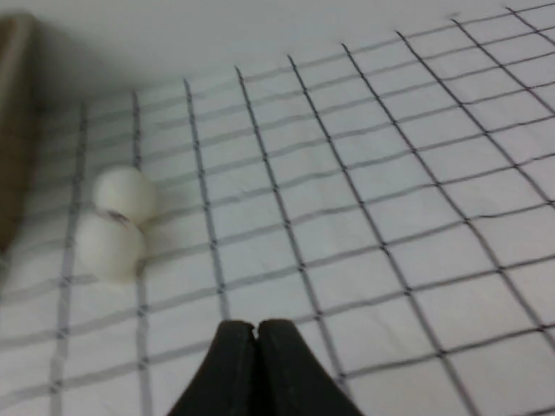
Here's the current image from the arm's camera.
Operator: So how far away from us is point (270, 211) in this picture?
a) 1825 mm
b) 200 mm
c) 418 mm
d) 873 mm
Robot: c
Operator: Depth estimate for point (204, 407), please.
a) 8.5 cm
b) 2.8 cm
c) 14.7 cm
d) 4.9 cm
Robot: a
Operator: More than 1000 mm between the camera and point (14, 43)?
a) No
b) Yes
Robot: a
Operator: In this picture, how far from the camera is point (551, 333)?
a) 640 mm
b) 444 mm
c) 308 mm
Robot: c
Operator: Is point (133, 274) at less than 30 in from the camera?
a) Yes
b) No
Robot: a
